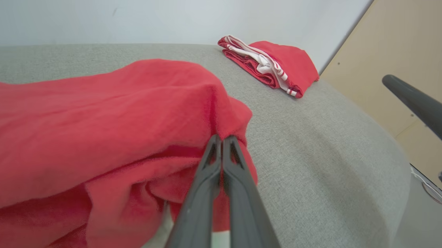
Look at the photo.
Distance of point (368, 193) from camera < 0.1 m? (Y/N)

N.

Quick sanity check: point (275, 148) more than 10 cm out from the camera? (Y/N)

Y.

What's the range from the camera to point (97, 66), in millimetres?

Depth: 239 mm.

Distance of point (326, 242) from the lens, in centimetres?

The depth is 18.7 cm.

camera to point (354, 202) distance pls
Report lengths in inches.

I'd say 9.5 in.

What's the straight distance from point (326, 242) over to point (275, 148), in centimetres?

Roughly 10.9 cm.

